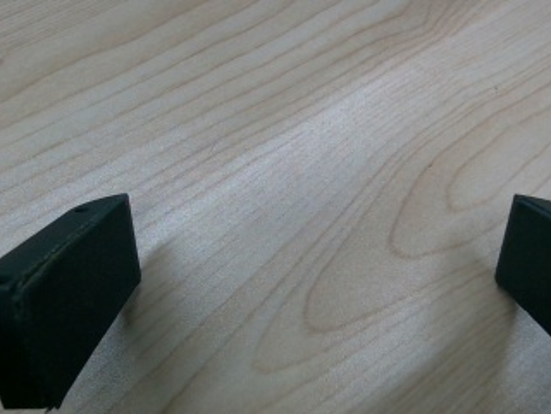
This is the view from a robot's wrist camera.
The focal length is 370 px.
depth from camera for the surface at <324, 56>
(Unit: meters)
around 0.098 m

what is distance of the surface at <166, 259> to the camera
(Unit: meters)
around 0.076 m

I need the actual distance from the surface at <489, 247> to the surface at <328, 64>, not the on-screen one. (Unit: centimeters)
around 5.9 cm

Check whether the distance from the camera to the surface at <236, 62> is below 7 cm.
no

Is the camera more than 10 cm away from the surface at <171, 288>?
no

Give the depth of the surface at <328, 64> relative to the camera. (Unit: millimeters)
around 97 mm

